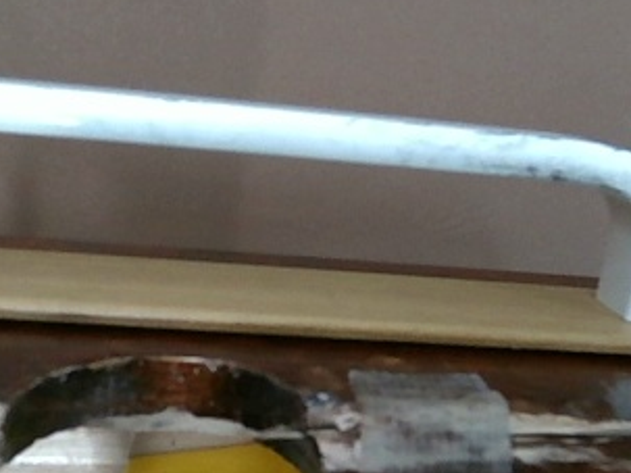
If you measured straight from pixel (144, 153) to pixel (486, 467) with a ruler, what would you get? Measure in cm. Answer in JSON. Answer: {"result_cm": 19.1}
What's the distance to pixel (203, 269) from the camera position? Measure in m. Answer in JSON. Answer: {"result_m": 0.134}
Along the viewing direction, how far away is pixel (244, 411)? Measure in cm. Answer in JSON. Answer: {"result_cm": 10.9}
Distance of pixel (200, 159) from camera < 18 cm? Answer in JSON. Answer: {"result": false}
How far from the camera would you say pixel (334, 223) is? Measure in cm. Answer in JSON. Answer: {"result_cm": 28.2}
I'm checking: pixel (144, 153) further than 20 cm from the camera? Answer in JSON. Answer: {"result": true}
